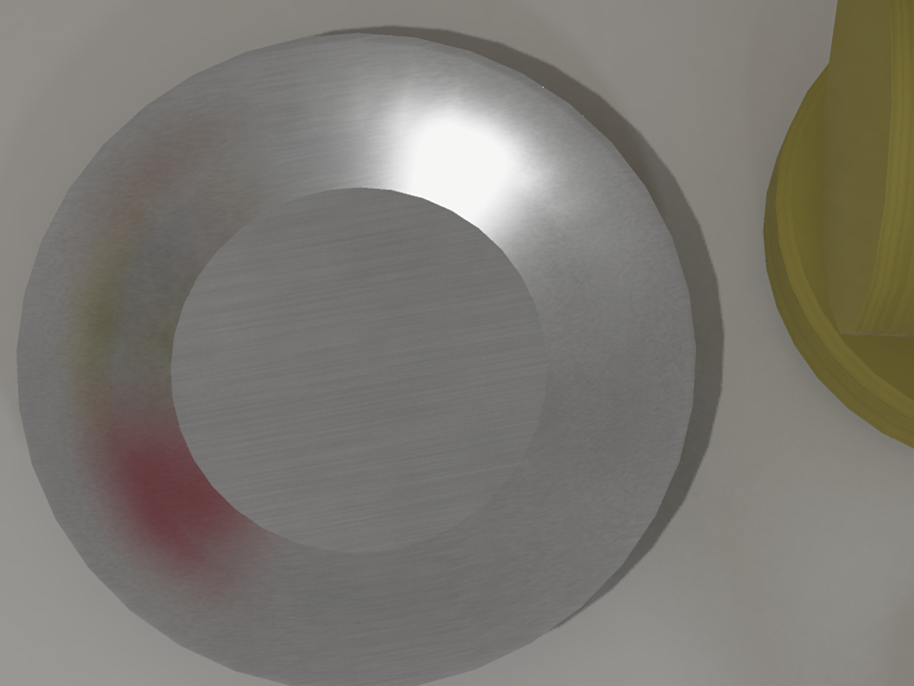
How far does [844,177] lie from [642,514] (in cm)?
11.3

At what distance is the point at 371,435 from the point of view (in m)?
0.680

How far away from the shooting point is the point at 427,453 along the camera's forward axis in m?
0.679

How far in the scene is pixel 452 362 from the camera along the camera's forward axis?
0.686 meters

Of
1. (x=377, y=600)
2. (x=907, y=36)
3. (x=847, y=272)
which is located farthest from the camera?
(x=377, y=600)

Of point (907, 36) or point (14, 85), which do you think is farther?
point (14, 85)

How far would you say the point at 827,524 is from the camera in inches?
26.69

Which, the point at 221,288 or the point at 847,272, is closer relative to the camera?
the point at 847,272

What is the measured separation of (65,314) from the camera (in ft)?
2.211

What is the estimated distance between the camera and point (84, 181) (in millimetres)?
680

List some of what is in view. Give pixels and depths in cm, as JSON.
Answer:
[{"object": "plate", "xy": [356, 361], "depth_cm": 68.6}]

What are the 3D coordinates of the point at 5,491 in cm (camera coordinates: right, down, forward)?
(-13.5, 4.4, 67.9)

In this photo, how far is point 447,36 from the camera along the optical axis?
2.354 feet

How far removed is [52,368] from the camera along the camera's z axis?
2.194ft

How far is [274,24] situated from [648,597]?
0.707 feet

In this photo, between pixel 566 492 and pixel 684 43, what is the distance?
152 mm

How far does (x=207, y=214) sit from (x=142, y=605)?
124mm

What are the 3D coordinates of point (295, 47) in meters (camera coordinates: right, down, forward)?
(-0.049, -0.090, 0.691)
